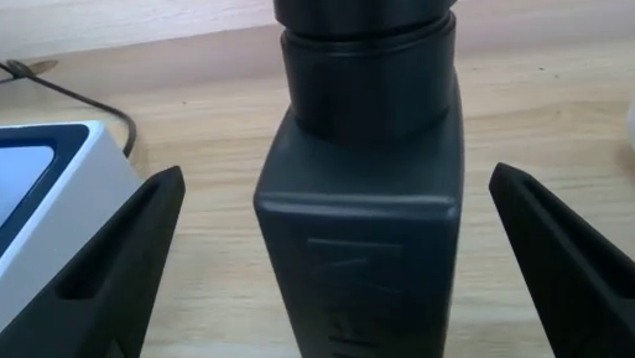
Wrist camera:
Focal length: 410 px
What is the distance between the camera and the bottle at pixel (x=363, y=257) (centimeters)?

Approximately 6.6 centimeters.

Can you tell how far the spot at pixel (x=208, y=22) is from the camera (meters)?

Approximately 0.448 meters.

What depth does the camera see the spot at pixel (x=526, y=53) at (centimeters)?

Approximately 31.2 centimeters.

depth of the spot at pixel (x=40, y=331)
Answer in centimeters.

Approximately 6.7 centimeters.

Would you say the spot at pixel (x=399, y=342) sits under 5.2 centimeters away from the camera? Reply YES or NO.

NO.

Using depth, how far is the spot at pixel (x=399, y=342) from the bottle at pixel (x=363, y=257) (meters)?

Approximately 0.027 meters.

